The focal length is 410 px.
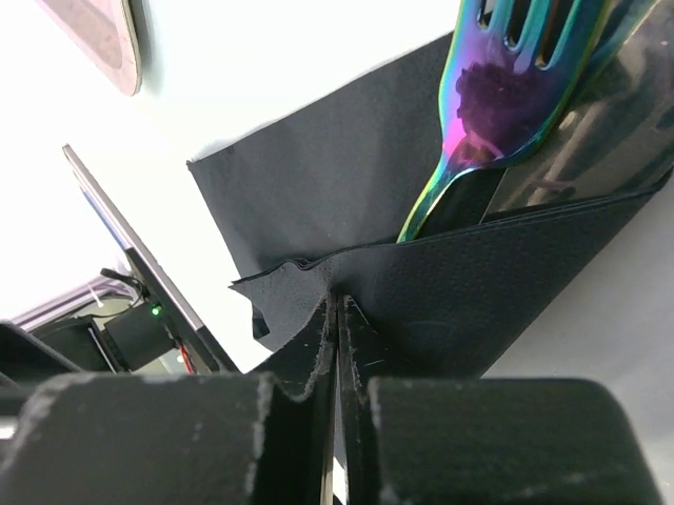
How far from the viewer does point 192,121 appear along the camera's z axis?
0.613ft

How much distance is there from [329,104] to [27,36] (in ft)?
1.441

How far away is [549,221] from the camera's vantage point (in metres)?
0.076

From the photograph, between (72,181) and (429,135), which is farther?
(72,181)

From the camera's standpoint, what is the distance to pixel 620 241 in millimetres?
71

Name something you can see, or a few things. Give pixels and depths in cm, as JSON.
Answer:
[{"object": "napkin", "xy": [316, 189], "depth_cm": 13.6}]

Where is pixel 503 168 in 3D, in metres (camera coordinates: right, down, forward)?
(0.032, -0.017, 0.081)

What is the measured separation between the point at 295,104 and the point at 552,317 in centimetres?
9.0

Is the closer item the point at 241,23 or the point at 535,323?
the point at 535,323

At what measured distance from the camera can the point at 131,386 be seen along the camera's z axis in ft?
0.112

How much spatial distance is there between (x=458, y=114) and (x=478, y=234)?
26mm

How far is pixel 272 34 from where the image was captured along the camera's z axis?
0.382 ft

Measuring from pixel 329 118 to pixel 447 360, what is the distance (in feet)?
0.251

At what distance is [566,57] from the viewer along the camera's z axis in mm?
61

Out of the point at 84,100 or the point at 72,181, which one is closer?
the point at 84,100

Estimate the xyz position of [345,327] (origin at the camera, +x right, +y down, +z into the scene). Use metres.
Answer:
(0.001, 0.019, 0.109)

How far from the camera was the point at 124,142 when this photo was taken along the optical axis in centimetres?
29.8

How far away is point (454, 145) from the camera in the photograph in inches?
3.30
